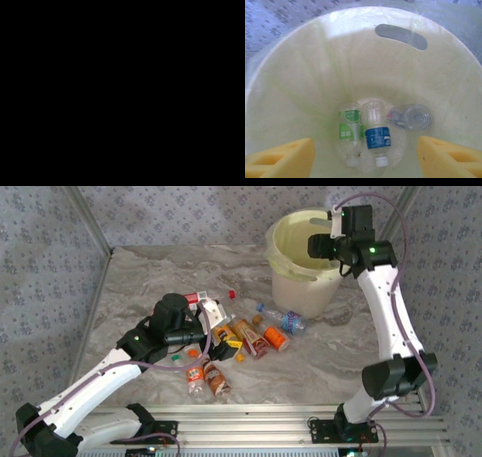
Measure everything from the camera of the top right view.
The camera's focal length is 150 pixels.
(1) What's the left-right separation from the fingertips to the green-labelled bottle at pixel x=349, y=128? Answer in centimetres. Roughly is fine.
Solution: Maybe 4 cm left.
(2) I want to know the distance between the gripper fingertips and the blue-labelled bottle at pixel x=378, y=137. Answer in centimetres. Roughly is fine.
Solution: Something like 28 cm.
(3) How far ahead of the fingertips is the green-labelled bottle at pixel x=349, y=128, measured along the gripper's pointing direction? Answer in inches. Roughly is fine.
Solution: Around 9 in to go.
